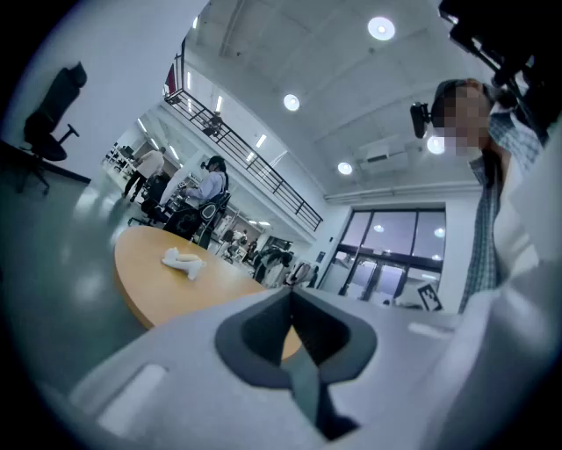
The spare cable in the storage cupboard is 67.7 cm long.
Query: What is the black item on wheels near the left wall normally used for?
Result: Sitting on
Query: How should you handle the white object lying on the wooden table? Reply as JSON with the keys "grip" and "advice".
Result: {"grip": "gentle", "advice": "Close the jaws slowly around it and lift it straight up off the table."}
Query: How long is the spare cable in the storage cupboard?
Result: The spare cable is 67.7 cm long.
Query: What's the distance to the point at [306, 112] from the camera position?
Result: I'd say 3.31 m.
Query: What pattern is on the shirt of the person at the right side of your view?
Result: The shirt has a checked pattern.
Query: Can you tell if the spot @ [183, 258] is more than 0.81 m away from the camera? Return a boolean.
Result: False
